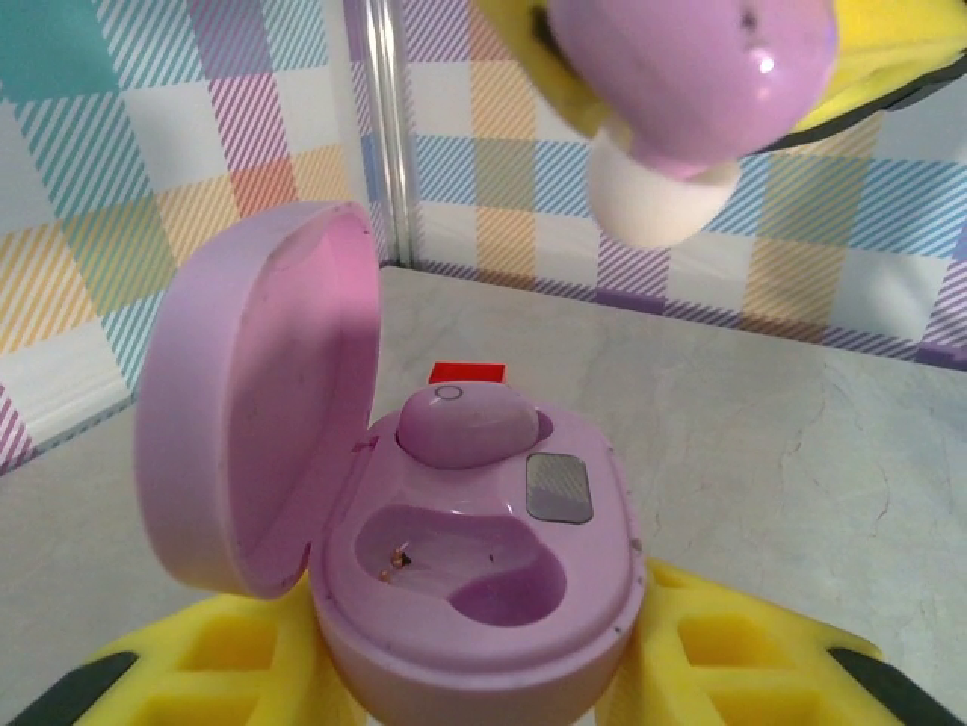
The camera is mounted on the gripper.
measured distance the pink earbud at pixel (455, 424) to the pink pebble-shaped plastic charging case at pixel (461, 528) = 1.5 cm.
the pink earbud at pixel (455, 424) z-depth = 8.2 cm.
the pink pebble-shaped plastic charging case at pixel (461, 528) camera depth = 7.3 cm.
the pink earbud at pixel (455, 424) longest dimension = 2.0 cm.
